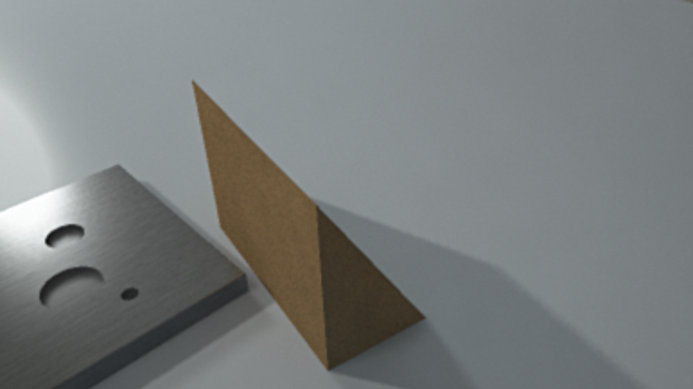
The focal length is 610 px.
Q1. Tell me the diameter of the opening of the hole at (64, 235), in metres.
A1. roughly 0.020 meters

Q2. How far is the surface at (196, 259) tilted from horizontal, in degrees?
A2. roughly 0 degrees

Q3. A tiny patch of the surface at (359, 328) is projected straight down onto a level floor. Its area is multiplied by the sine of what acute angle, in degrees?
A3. roughly 0 degrees

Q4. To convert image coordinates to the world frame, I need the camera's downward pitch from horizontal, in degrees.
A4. roughly 37 degrees

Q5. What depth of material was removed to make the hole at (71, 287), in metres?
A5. roughly 0.003 meters

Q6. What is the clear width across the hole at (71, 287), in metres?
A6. roughly 0.029 meters

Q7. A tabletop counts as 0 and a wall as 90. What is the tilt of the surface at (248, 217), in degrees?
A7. roughly 90 degrees

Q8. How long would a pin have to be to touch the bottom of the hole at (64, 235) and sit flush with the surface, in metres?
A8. roughly 0.004 meters

